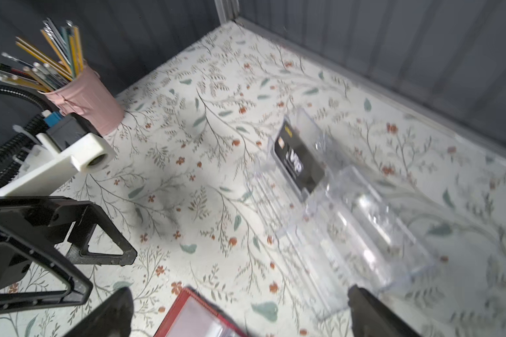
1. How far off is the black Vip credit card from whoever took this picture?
I'd say 25.6 cm.
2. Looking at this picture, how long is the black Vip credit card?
Around 7.8 cm, longest side.
